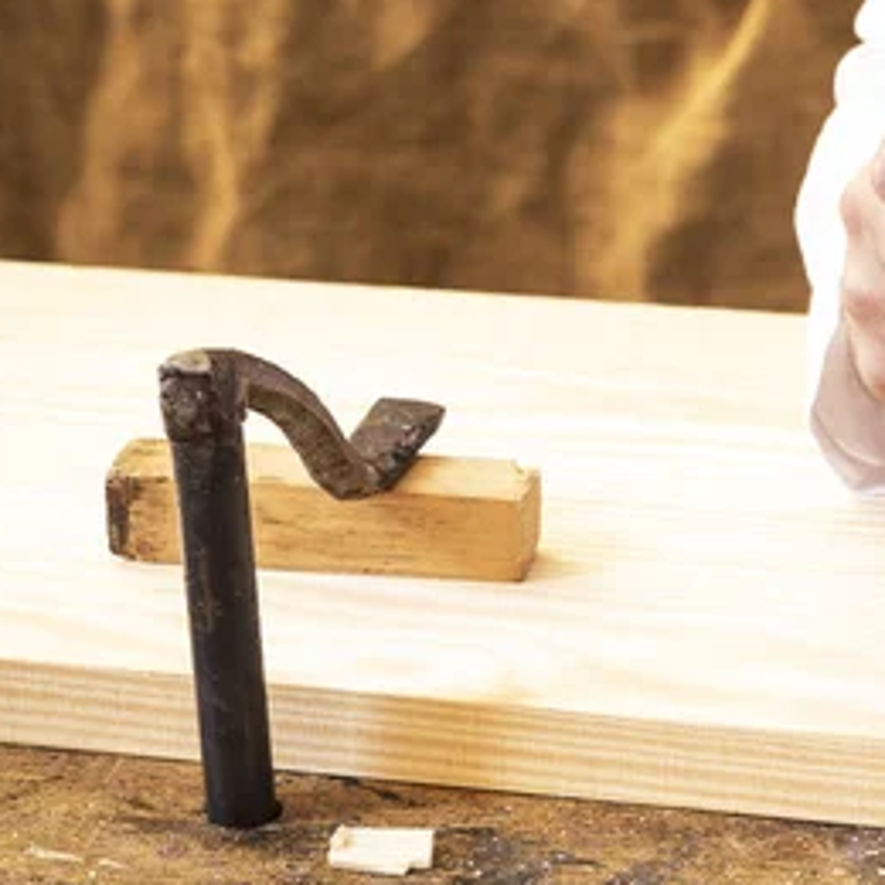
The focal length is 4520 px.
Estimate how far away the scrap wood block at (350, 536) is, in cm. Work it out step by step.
Edge pixels: (104, 497), (541, 522)
Real size across the line of sight ≈ 12.4 cm
Size in pixels = √((541 − 104)² + (522 − 497)²) = 438 px
Depth = focal length × real size ÷ size in pixels = 4520 × 12.4 ÷ 438 = 128.0 cm
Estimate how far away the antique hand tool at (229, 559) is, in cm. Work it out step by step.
Edge pixels: (396, 397), (216, 826)
Real size across the line of sight ≈ 12.3 cm
Size in pixels = √((396 − 216)² + (826 − 397)²) = 465 px
Depth = focal length × real size ÷ size in pixels = 4520 × 12.3 ÷ 465 = 119.6 cm
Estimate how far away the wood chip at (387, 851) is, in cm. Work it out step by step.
Edge pixels: (327, 849), (433, 852)
Real size across the line of sight ≈ 2.8 cm
Size in pixels = √((433 − 327)² + (852 − 849)²) = 106 px
Depth = focal length × real size ÷ size in pixels = 4520 × 2.8 ÷ 106 = 119.4 cm
